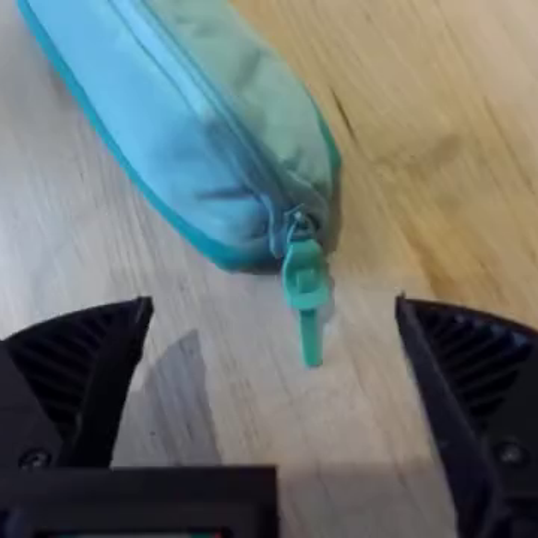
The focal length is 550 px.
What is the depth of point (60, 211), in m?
0.277
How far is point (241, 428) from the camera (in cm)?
23.9
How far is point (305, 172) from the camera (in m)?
0.200
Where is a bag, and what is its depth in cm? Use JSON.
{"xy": [198, 105], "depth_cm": 17.8}
